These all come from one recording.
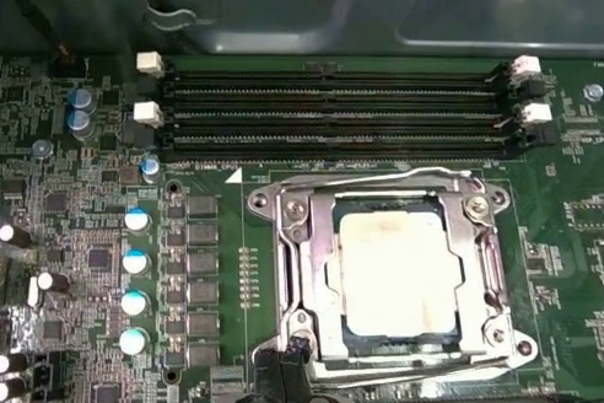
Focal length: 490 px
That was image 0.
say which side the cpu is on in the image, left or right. right
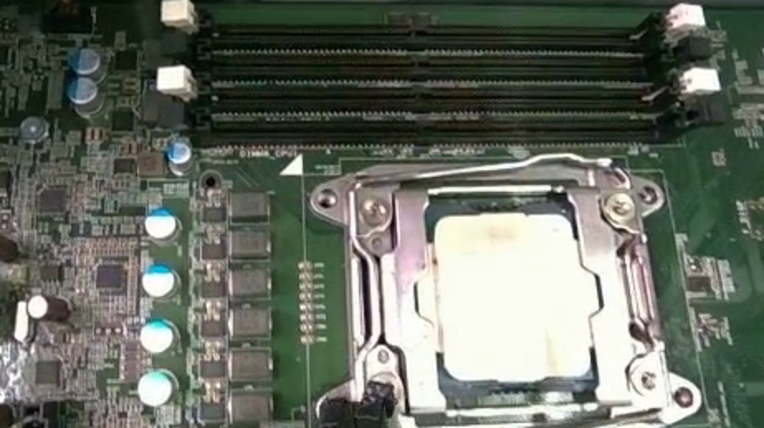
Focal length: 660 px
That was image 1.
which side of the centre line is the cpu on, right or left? right
